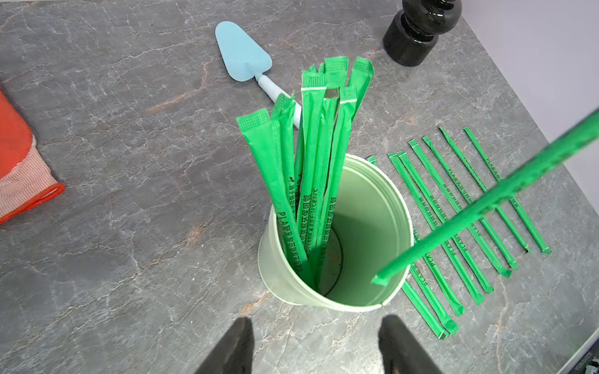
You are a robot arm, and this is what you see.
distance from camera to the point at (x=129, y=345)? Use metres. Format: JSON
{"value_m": 0.256}
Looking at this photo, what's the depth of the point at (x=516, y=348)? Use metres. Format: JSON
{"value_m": 0.335}
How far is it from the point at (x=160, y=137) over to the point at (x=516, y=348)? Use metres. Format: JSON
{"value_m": 0.545}
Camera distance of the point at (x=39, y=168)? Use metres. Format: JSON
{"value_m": 0.291}
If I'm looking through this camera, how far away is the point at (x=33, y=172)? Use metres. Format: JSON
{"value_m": 0.288}
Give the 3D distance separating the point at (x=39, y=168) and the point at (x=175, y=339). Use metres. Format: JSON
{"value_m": 0.228}
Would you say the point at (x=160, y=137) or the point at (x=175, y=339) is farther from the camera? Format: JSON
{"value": "point at (x=160, y=137)"}
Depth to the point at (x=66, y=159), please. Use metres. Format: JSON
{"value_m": 0.303}
